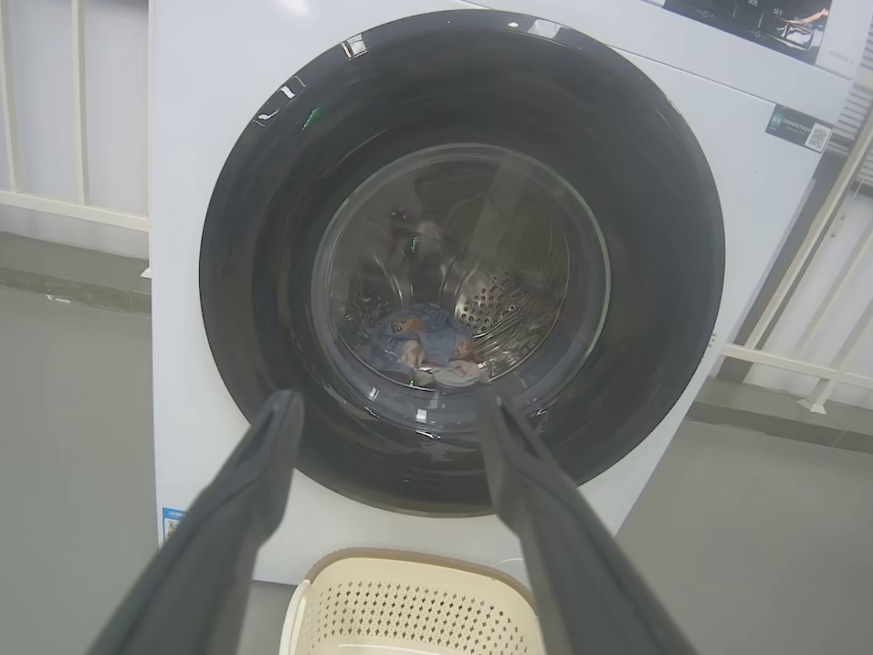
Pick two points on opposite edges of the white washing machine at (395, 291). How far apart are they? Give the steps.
Actual size ≈ 59.6 cm
Edge pixels: (152, 291), (753, 291)
Size in the image = 753 - 152 = 601 px
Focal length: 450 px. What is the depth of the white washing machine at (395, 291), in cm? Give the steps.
Distance from the camera = focal length · actual size / size in the image = 450 · 59.6 / 601 = 44.6 cm
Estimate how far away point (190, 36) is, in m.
0.340
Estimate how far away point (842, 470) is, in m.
1.296
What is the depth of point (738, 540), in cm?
93.6
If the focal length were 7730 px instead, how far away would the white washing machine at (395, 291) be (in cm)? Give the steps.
Distance from the camera = focal length · actual size / size in the image = 7730 · 59.6 / 601 = 766.6 cm
